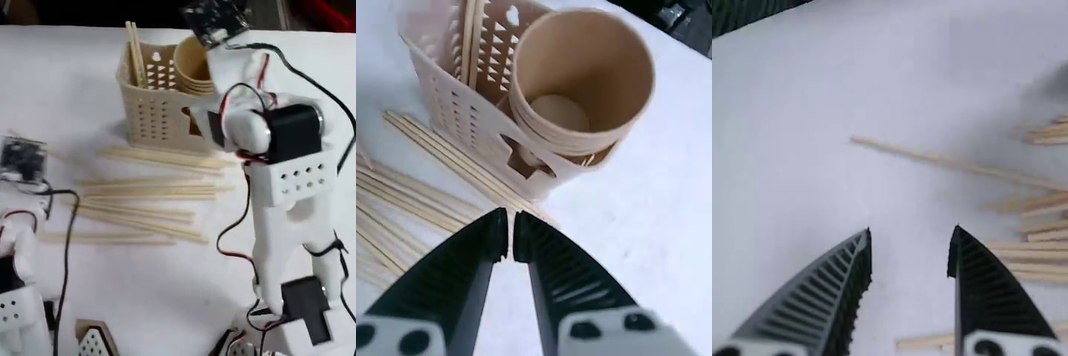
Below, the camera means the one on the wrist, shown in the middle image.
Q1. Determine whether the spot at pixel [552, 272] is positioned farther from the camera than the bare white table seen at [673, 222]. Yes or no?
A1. No.

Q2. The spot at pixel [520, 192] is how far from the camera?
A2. Estimated at 33.7 cm.

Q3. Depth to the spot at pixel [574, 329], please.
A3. I'd say 7.8 cm.

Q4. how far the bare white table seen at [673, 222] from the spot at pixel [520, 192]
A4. I get 16.9 cm.

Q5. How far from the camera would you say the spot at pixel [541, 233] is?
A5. Looks like 12.3 cm.

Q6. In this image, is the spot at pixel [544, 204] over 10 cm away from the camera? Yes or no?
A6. Yes.

